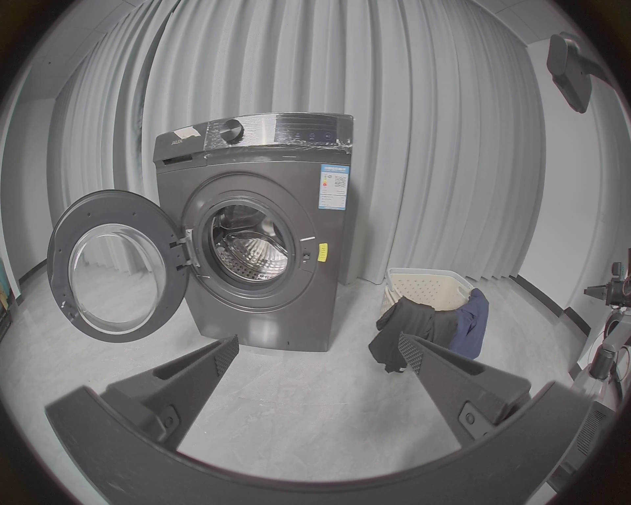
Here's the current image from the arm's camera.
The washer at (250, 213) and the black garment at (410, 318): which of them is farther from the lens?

the washer

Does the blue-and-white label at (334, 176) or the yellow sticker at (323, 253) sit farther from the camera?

the yellow sticker

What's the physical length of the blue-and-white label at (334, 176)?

approximately 113 mm

